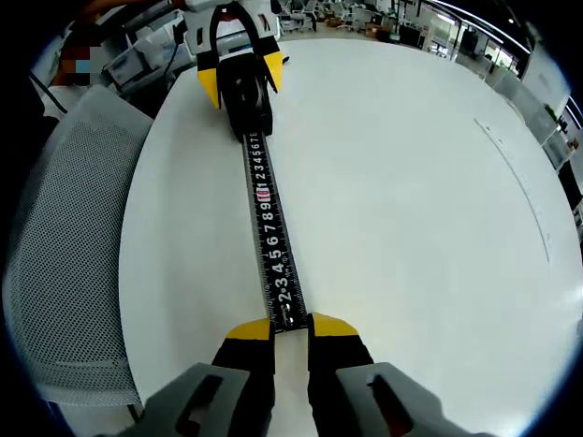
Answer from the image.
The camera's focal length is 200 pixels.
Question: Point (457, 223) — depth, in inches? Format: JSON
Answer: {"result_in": 5.6}

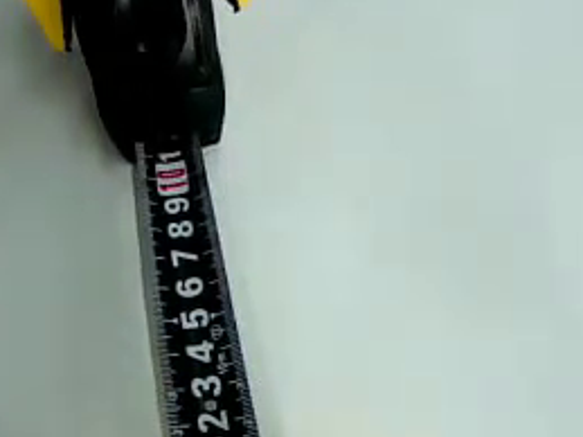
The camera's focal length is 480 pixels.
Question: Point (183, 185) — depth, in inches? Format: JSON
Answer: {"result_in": 5.8}

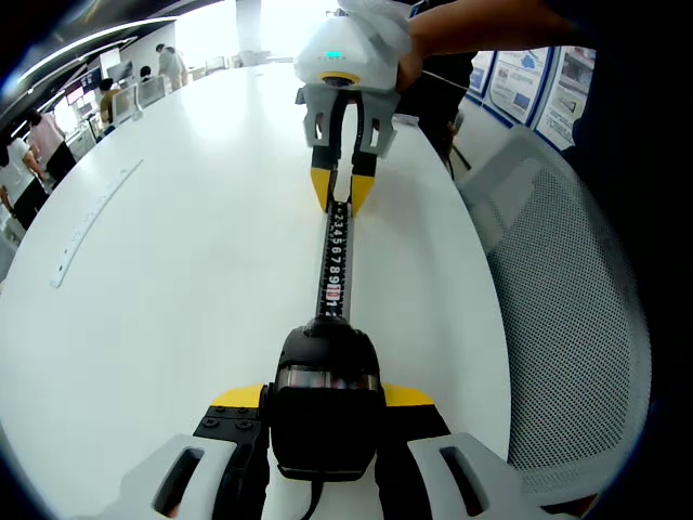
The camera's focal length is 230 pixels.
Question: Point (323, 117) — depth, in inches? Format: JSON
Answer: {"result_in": 7.0}

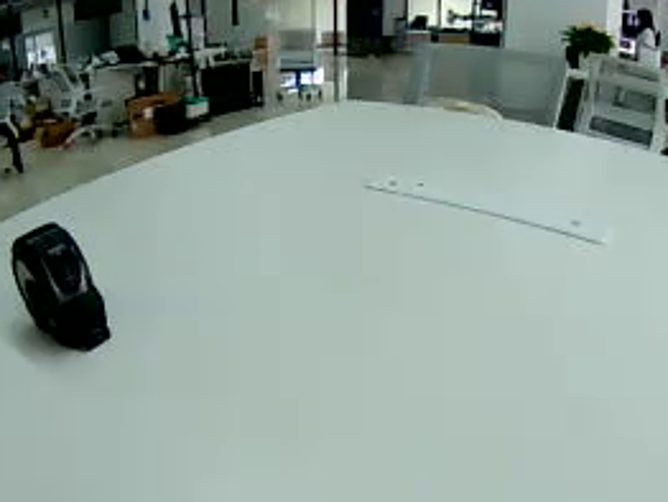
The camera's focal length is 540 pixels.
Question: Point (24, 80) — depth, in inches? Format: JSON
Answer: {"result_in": 195.5}

